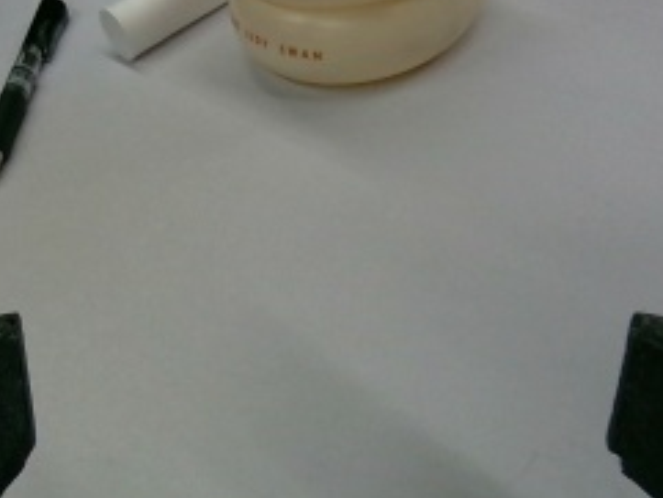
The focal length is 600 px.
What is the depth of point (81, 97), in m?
0.271
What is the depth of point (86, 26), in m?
0.311
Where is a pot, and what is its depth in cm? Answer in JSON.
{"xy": [356, 15], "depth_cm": 20.9}
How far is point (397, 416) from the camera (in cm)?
15.4
